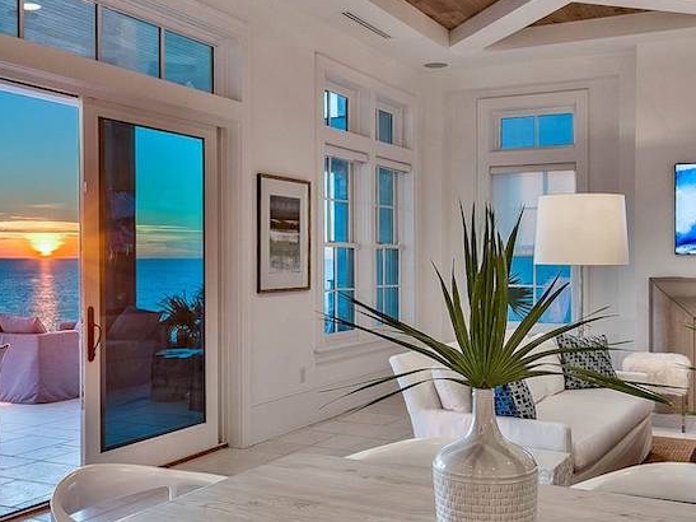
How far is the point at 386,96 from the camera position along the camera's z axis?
7.28 m

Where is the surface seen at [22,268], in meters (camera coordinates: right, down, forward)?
(-5.98, 0.13, 14.66)

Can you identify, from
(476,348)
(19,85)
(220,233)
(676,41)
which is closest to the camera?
(476,348)

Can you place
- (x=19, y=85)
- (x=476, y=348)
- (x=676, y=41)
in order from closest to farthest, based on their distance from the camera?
(x=476, y=348) < (x=19, y=85) < (x=676, y=41)

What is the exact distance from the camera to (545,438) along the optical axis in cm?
374

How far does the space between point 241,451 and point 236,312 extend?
0.88 metres

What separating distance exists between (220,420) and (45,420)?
197cm

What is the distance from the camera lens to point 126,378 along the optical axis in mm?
4416

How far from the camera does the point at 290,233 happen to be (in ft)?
19.0

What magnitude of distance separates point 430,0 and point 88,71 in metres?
3.09

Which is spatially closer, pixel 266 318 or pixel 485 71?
pixel 266 318

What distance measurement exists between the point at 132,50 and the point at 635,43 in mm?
4377

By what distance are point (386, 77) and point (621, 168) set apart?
221 cm

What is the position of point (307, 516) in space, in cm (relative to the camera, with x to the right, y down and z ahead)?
(-8, 52, 166)

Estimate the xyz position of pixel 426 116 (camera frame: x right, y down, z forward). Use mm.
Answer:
(771, -1423, 7977)

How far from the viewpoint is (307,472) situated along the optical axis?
199 centimetres

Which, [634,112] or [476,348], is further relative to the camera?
[634,112]

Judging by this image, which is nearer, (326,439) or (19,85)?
(19,85)

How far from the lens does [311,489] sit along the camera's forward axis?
1.85 metres

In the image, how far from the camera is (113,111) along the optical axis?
4.24m

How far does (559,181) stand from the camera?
7.64 metres

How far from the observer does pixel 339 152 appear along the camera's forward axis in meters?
6.57

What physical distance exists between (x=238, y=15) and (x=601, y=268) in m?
4.02
